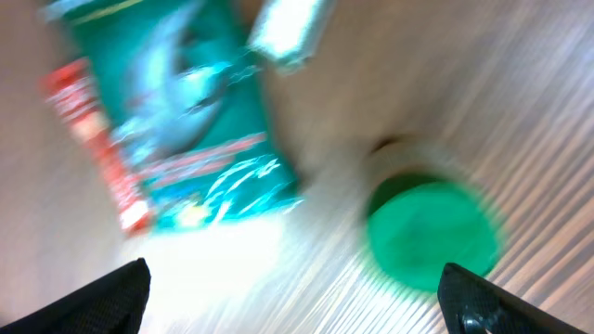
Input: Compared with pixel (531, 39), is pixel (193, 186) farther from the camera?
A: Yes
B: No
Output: A
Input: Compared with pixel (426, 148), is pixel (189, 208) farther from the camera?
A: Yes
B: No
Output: A
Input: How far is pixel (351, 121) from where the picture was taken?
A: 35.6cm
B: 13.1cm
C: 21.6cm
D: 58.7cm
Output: C
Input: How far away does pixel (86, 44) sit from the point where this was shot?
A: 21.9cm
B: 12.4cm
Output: A
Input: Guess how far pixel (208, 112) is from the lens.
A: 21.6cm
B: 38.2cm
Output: A
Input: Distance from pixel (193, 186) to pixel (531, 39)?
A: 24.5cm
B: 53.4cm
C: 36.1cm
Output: A
